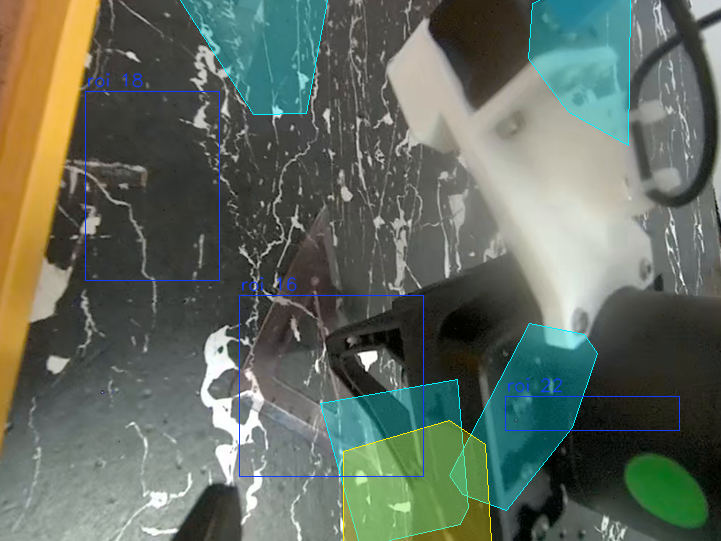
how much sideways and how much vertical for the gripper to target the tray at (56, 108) 59 millimetres to the left / 63 millimetres up
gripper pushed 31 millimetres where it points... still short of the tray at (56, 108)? Yes
